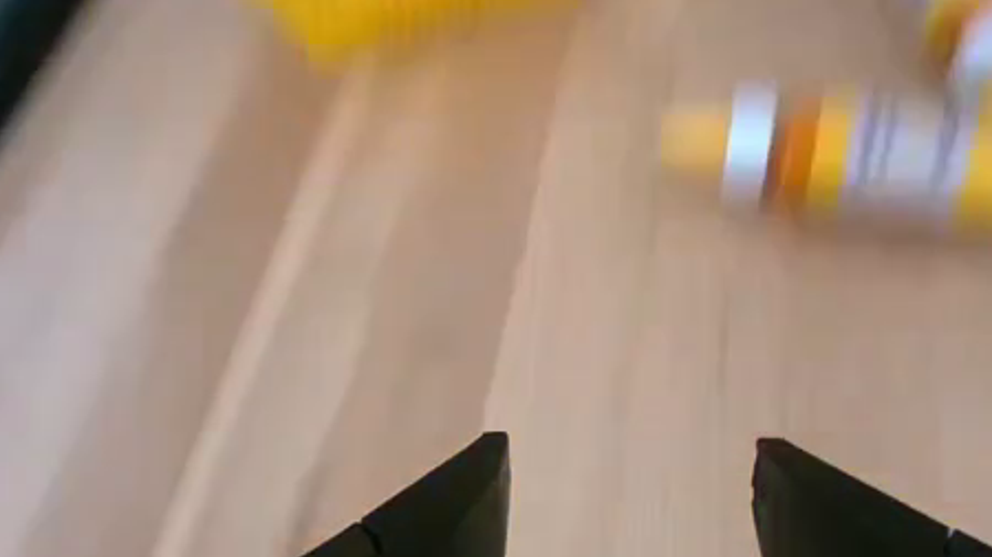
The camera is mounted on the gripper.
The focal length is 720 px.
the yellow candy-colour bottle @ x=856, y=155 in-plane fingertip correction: right by 8.3 centimeters, up by 3.4 centimeters
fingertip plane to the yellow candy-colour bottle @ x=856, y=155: 13.7 centimeters
